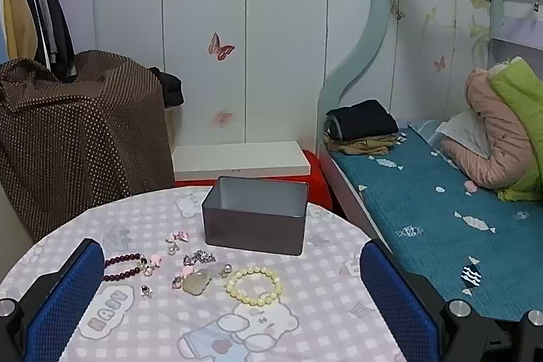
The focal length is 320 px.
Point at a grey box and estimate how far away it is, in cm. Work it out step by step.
Location: (256, 216)
Edges: (202, 210), (305, 219)
Size in the image = sqrt((305 - 202)^2 + (219 - 210)^2) = 103 px
Real size ≈ 14.1 cm
Depth = focal length * real size / size in the image = 320 * 14.1 / 103 = 43.8 cm
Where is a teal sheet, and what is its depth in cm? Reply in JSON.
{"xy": [408, 187], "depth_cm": 108.1}
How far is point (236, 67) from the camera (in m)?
1.512
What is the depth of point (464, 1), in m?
1.310
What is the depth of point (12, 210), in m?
0.925
